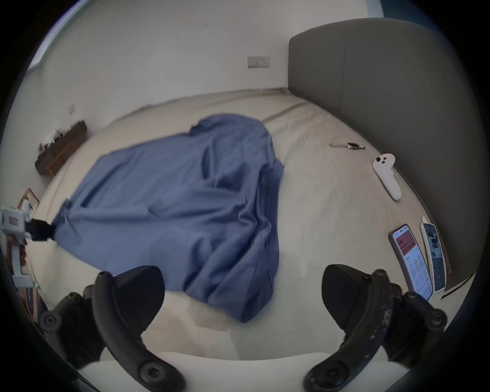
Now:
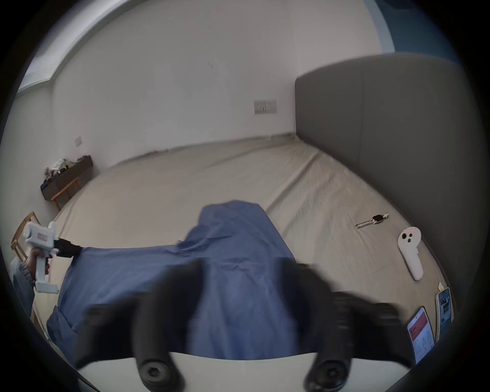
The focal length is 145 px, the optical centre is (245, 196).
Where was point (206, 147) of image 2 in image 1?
[199, 97]
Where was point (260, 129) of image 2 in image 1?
[252, 82]
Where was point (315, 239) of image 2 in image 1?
[290, 145]
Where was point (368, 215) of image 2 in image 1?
[344, 142]
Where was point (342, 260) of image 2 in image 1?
[314, 160]
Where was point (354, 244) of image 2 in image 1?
[327, 154]
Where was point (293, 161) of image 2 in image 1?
[280, 104]
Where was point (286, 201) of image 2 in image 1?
[267, 124]
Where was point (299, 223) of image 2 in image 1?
[277, 136]
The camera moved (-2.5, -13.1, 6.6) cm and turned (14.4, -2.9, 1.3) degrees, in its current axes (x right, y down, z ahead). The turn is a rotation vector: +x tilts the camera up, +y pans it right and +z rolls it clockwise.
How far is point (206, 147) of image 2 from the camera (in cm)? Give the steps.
Match in image 1: (199, 97)
Lens distortion: too large to triangulate
Depth: about 98.5 cm
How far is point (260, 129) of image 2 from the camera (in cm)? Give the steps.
Match in image 1: (252, 82)
Lens distortion: too large to triangulate
Depth: about 110.4 cm
